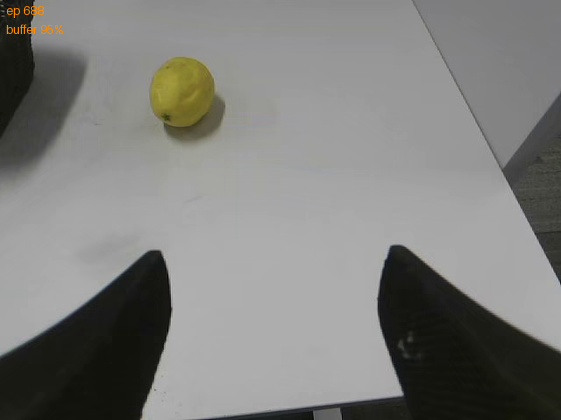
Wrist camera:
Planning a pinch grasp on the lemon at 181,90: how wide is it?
61mm

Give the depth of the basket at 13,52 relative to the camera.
397mm

